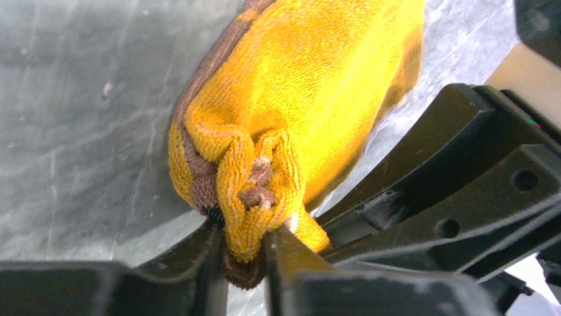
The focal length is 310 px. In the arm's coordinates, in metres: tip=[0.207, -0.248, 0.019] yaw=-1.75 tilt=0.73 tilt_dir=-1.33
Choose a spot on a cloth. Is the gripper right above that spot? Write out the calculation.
Cloth: pixel (310, 66)
Going straight down, the gripper lands at: (227, 191)
Gap right in the image ≈ 0.038 m
Gap up in the image ≈ 0.062 m
Image right, in the arm's axes = (cos(yaw), sin(yaw)) = (cos(-1.75), sin(-1.75)) = (-0.178, -0.984)
Image up, in the arm's axes = (-sin(yaw), cos(yaw)) = (0.984, -0.178)
Move = gap right × image right + gap up × image up = 0.038 × (-0.178, -0.984) + 0.062 × (0.984, -0.178) = (0.054, -0.048) m
Goal = tip + move = (0.207, -0.248) + (0.054, -0.048) = (0.261, -0.296) m
Length of the move = √(0.054² + (-0.048)²) = 0.072 m
Lined up (within 0.02 m)? 0.072 ≥ 0.02, so no
